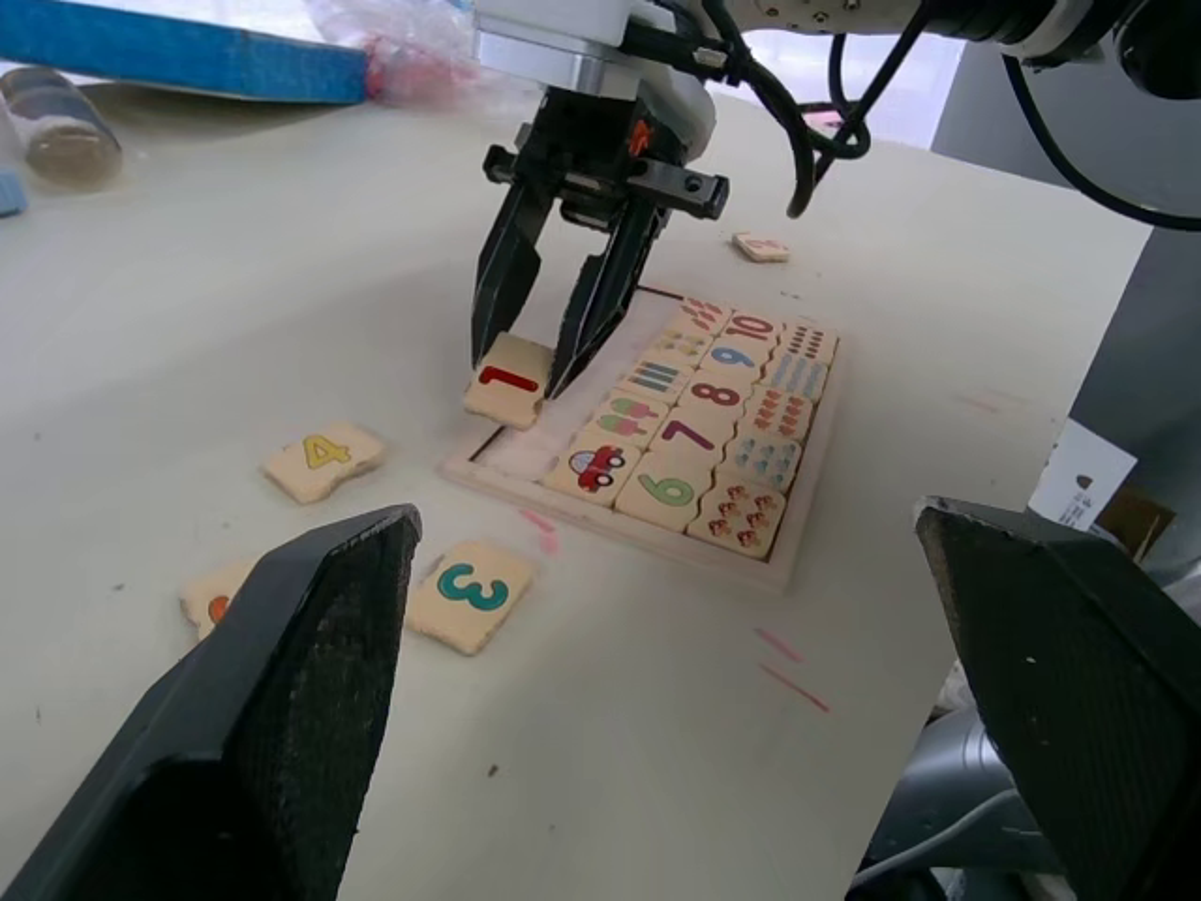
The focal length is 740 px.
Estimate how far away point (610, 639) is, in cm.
21.5
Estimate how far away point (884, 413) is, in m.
0.332
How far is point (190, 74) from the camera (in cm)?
50.8
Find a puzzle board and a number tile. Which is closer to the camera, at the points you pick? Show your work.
Puzzle board: at (665, 351), depth ≈ 35.0 cm
Number tile: at (507, 389), depth ≈ 27.3 cm
Compare the depths: 27.3 < 35.0
Answer: number tile
